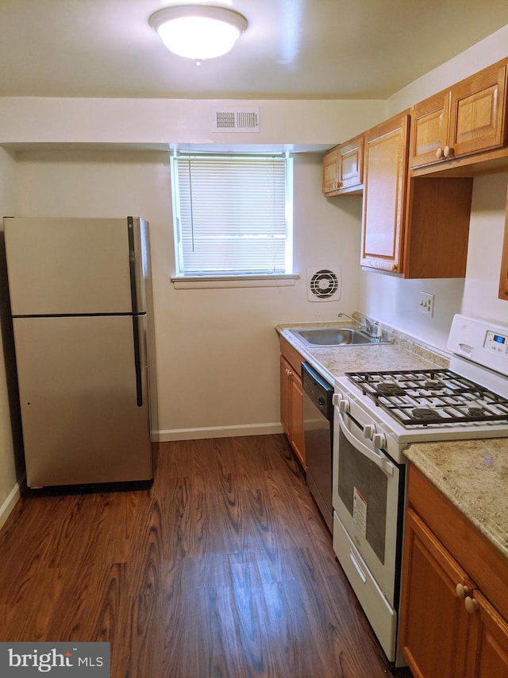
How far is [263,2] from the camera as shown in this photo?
5.79 feet

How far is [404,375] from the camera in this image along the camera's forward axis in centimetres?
225

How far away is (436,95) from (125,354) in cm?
209

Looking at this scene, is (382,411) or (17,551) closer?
(382,411)

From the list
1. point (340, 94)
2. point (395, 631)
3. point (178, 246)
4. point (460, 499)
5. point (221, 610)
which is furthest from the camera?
point (178, 246)

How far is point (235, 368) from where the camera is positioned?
3.69 metres

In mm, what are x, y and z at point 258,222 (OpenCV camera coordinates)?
(33, -868, 3561)

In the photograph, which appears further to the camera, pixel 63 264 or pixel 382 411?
pixel 63 264

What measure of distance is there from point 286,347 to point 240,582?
62.4 inches

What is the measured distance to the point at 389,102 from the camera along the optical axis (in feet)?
9.98

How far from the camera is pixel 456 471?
1.39 meters

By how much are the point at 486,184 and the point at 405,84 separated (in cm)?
104

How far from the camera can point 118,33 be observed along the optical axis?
2.00m

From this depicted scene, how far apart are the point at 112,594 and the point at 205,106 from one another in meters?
2.76

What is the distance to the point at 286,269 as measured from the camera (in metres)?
3.66

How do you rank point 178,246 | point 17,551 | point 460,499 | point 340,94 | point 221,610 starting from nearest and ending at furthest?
point 460,499
point 221,610
point 17,551
point 340,94
point 178,246

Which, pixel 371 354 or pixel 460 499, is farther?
pixel 371 354

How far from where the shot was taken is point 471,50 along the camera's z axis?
2.17m

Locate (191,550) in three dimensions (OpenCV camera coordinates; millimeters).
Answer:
(-320, 1085, 2443)

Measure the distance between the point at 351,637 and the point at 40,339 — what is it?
2.22 m

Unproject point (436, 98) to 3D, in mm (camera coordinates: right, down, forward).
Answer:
(724, -956, 1890)

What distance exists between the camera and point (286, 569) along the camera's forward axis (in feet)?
7.48

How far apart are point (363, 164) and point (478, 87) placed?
3.46 feet
